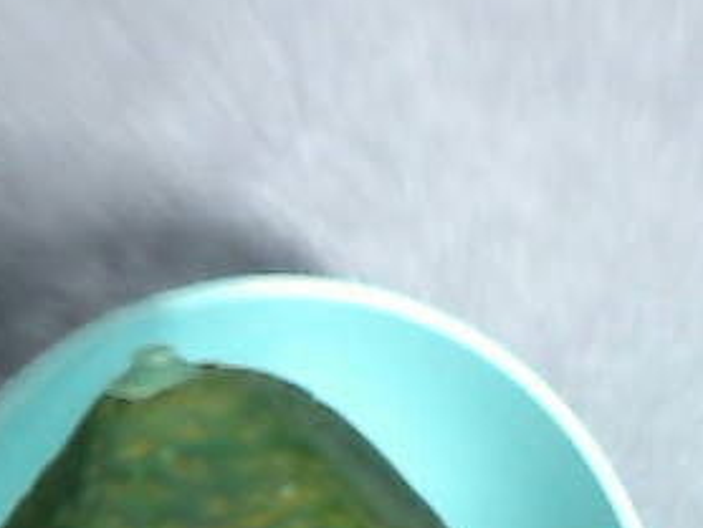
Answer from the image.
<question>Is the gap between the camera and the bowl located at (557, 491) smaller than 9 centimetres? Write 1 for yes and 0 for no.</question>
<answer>0</answer>
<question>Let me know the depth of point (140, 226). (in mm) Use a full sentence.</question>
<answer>Measured from the camera, point (140, 226) is 229 millimetres away.</answer>
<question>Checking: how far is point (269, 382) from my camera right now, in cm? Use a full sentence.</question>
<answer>Relative to the camera, point (269, 382) sits at a depth of 10.6 centimetres.</answer>
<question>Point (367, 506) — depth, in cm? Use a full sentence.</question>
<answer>From the lens, point (367, 506) is about 9.5 centimetres away.</answer>
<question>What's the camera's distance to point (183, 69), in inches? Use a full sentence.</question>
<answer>The range from the camera to point (183, 69) is 9.5 inches.</answer>
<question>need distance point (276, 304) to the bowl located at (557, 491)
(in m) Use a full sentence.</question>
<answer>The direct distance between point (276, 304) and the bowl located at (557, 491) works out to 0.058 metres.</answer>
